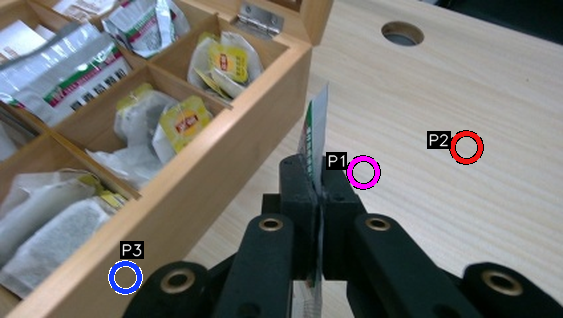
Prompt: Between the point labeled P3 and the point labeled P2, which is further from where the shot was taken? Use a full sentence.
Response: For the point labeled P2 versus the point labeled P3, the deeper object is the point labeled P2.

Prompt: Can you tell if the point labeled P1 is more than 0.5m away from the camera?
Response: Nope.

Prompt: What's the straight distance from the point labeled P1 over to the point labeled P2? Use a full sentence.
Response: Taking depth into account, the point labeled P1 and the point labeled P2 are 0.099m apart.

